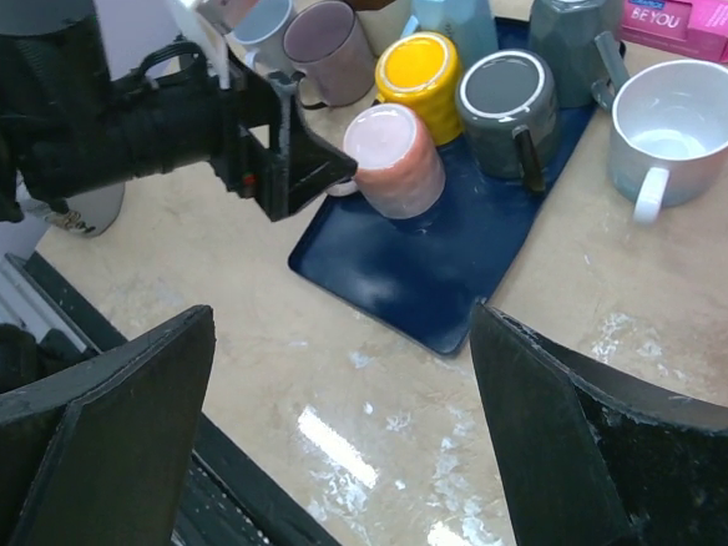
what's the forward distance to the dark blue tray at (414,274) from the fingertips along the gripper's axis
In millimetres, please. 213 millimetres
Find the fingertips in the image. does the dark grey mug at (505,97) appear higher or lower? higher
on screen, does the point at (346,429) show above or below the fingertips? below
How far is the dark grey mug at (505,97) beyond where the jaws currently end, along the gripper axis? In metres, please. 0.288 metres
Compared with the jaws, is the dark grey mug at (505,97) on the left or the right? right
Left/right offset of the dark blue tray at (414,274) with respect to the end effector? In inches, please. right by 2.7 inches
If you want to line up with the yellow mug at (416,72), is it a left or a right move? right
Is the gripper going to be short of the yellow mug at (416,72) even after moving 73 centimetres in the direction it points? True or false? false
